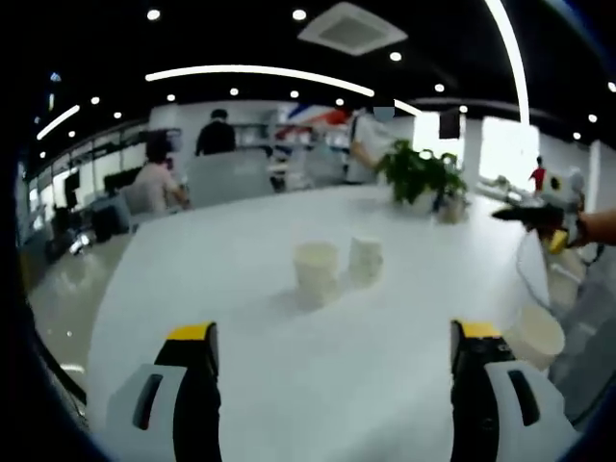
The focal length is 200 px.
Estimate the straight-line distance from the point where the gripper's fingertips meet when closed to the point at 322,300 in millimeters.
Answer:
194

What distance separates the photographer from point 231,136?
1951 mm

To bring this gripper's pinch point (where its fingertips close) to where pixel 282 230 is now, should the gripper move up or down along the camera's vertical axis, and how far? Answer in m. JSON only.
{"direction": "up", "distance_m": 0.069}

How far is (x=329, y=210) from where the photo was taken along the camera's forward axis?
0.804 meters

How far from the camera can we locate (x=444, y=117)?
1.741 m

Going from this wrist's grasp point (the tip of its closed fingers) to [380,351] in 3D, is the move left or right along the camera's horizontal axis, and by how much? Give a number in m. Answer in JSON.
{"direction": "right", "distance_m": 0.070}

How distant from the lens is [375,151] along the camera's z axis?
1.464m

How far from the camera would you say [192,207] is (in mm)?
829

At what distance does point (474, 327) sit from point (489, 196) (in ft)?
11.368

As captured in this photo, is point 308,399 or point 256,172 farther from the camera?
point 256,172

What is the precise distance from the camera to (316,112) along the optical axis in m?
5.160

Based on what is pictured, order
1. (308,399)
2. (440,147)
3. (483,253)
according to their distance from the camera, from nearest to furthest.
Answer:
(308,399)
(483,253)
(440,147)

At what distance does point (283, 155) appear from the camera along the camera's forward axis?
16.560 feet

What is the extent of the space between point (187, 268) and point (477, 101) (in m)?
5.305

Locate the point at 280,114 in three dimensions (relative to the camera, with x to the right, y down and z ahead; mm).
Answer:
(-1261, -3253, 4639)

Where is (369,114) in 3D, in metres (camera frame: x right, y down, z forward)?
(0.334, -0.999, 1.434)

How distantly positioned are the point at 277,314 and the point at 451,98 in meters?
5.392

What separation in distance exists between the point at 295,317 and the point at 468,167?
5822 mm

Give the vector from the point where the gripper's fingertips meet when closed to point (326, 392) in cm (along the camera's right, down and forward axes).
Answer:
(0.1, 11.7, 5.1)

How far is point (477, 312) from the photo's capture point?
10.67 inches

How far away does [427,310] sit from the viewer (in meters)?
0.293

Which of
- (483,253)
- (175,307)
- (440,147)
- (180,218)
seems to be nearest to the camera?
(175,307)

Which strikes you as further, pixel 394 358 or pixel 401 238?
pixel 401 238

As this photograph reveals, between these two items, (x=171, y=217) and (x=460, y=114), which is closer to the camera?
(x=171, y=217)

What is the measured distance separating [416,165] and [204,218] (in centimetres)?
82.2

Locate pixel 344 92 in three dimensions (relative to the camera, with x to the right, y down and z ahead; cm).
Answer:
(48.8, -440.4, 515.0)

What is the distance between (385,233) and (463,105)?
17.400ft
